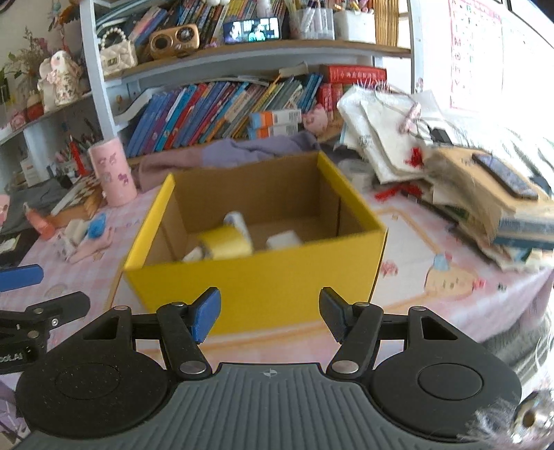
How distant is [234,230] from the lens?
289 millimetres

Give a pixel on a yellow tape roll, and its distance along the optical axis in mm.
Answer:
(227, 242), 274 mm

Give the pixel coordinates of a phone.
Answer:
(505, 176)

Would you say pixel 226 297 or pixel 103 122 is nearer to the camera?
pixel 226 297

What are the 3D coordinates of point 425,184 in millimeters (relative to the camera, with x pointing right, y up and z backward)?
(331, 96, -469)

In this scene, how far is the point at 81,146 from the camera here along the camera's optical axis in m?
0.75

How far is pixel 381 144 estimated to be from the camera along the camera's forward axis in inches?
19.42

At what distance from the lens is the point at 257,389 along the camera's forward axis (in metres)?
0.05

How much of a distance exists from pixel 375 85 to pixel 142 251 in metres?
0.81

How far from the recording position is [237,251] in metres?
0.27

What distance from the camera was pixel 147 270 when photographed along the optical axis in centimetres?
19.6

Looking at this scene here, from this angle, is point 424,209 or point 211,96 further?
point 211,96

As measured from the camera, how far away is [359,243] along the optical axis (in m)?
0.21

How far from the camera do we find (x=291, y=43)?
542mm

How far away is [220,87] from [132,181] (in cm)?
36.4

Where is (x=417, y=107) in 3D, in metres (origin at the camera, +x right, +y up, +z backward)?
(0.382, 0.314, -0.530)

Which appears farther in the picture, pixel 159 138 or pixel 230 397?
pixel 159 138

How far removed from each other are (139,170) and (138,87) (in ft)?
1.37

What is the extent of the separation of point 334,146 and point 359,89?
0.547 feet
